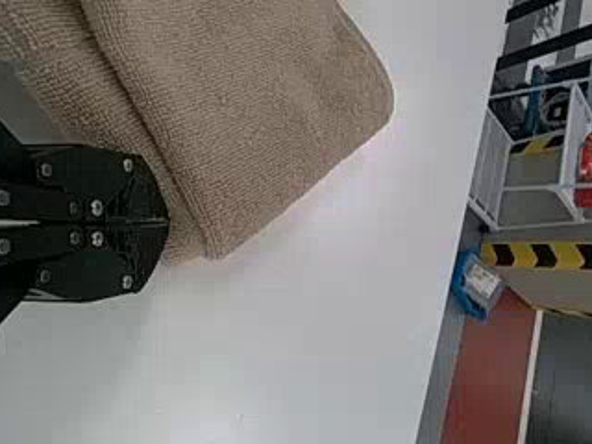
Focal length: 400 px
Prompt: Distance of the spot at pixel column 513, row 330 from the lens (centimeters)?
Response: around 230.1 centimeters

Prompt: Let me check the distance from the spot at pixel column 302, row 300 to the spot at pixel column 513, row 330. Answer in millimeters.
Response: around 2448 millimeters

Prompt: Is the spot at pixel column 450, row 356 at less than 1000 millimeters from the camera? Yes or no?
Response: no

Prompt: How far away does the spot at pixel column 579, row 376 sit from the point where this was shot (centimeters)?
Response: around 299.6 centimeters

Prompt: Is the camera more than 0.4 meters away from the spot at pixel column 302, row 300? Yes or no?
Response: no

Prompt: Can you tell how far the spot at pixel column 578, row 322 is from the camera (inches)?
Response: around 119.7 inches

